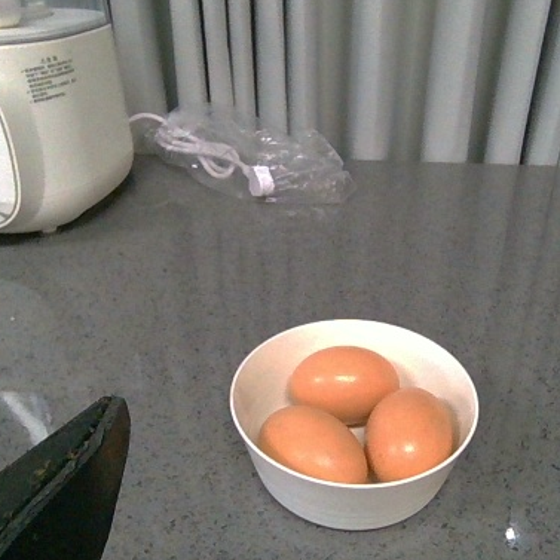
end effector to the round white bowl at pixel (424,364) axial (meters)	0.18
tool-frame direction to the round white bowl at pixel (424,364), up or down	down
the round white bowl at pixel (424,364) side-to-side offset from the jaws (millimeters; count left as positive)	-51
